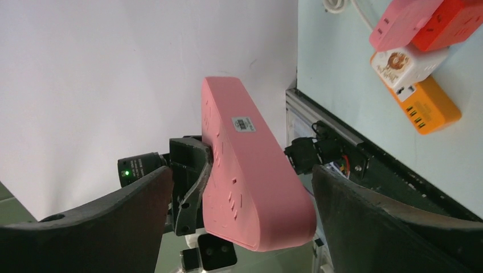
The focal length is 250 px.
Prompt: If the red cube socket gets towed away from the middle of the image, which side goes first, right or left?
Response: right

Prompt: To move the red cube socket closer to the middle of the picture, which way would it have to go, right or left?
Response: left

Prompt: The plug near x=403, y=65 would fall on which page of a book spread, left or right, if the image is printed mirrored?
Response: left

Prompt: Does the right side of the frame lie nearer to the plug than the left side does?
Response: yes

